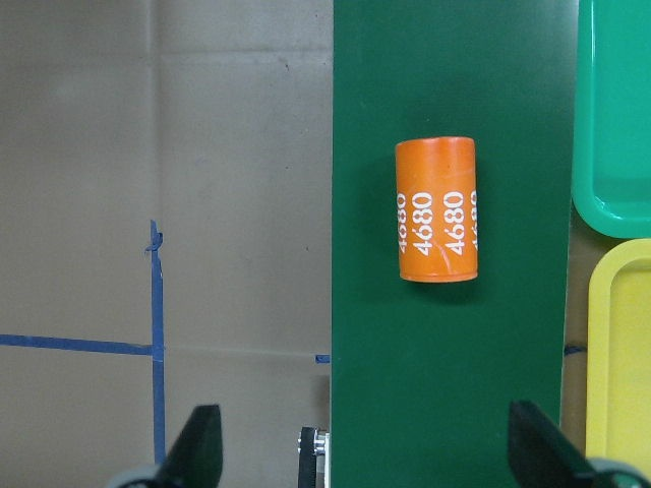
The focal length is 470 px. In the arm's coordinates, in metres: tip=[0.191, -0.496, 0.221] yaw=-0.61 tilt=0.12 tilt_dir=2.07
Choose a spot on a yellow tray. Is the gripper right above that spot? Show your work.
Yellow tray: at (617, 422)
Going straight down, the gripper lands at: (372, 324)
Offset right in the picture ≈ 0.186 m
Offset up in the picture ≈ -0.090 m
Picture right, in the arm's axes = (cos(yaw), sin(yaw)) = (cos(-0.61), sin(-0.61)) = (0.820, -0.573)
Picture up, in the arm's axes = (-sin(yaw), cos(yaw)) = (0.573, 0.820)
Move = offset right · picture right + offset up · picture up = 0.186 · (0.820, -0.573) + (-0.090) · (0.573, 0.820) = (0.101, -0.180) m
New position = tip + move = (0.191, -0.496) + (0.101, -0.180) = (0.292, -0.676) m
Length of the move = √(0.101² + (-0.180)²) = 0.206 m
Lined up (within 0.02 m)? 0.206 ≥ 0.02, so no
